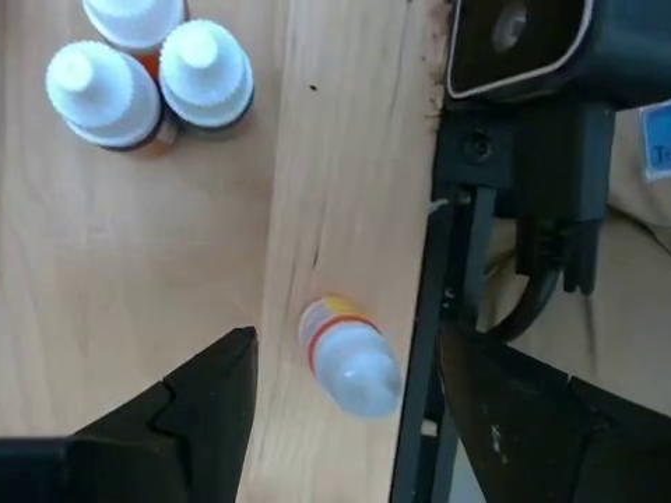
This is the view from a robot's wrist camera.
depth from camera for the fallen food coloring bottle
Reply in plain English.
Somewhere near 0.092 m.
Give me the width of the fallen food coloring bottle, please. Reply in plain English.
0.017 m or so.
